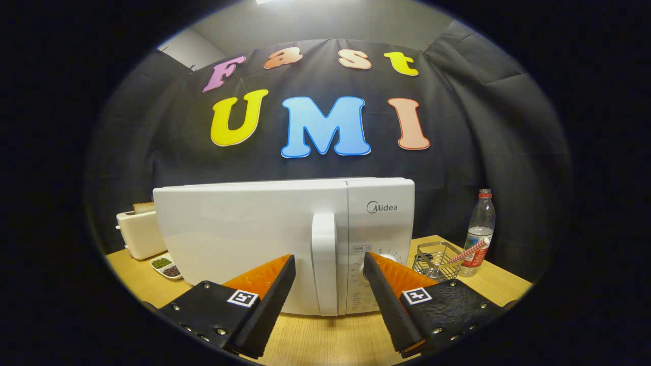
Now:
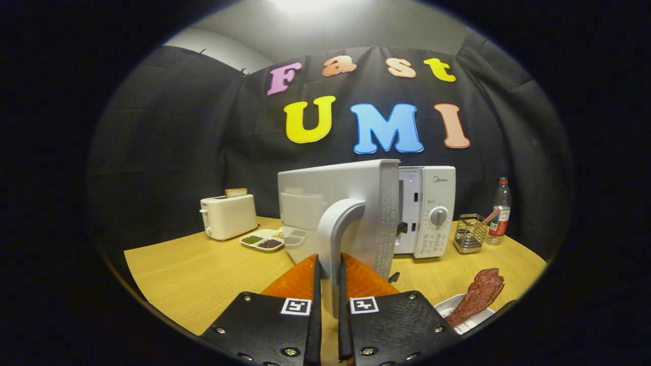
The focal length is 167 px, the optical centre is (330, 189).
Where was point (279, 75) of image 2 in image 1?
[220, 71]
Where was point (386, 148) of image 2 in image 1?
[322, 151]
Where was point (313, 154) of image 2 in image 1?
[236, 159]
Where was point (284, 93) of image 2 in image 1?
[219, 89]
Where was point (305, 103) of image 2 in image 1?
[235, 99]
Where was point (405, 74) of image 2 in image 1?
[358, 66]
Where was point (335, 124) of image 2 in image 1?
[263, 122]
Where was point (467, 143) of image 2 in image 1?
[426, 144]
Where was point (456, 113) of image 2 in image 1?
[415, 109]
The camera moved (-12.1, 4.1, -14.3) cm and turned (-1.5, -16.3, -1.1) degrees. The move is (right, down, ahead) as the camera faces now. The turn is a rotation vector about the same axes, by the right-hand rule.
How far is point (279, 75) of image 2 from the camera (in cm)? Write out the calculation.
Match in image 1: (220, 71)
Lens distortion: too large to triangulate
Depth by eye ≈ 88.5 cm
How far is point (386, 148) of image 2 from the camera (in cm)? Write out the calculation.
Match in image 1: (322, 151)
Lens distortion: too large to triangulate
Depth by eye ≈ 72.7 cm
